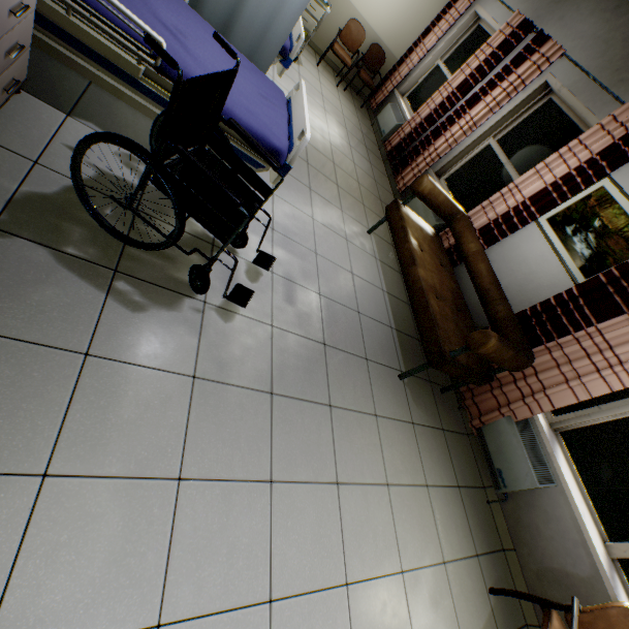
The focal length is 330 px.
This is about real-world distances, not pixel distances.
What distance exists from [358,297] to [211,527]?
2.33 m

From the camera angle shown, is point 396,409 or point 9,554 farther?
point 396,409

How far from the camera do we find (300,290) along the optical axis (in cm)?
276

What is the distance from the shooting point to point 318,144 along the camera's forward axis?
4.54 m

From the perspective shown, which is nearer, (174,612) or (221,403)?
(174,612)

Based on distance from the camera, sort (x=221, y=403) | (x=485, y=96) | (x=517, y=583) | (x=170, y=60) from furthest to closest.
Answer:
1. (x=485, y=96)
2. (x=517, y=583)
3. (x=221, y=403)
4. (x=170, y=60)

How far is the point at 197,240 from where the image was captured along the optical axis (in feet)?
7.49

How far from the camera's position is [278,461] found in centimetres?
189

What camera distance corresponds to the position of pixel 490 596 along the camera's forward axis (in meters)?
2.52

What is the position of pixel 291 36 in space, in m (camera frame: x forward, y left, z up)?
(3.86, 0.26, 3.23)

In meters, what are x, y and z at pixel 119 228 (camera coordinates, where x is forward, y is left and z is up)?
(1.93, 1.12, 0.49)

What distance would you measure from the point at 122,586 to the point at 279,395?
1121 mm

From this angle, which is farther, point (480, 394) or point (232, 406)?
point (480, 394)

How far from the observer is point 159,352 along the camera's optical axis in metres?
1.74

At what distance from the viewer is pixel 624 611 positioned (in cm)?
200

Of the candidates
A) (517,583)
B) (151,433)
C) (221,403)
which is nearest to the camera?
(151,433)

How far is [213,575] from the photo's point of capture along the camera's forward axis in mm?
1433

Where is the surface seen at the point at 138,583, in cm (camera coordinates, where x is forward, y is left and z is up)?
(127, 67, -103)

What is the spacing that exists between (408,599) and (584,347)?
243 cm

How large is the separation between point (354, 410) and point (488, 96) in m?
4.78

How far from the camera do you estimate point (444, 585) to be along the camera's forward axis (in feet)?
7.46

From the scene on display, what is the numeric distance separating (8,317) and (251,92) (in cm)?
213

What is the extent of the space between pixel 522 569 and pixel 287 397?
264 centimetres
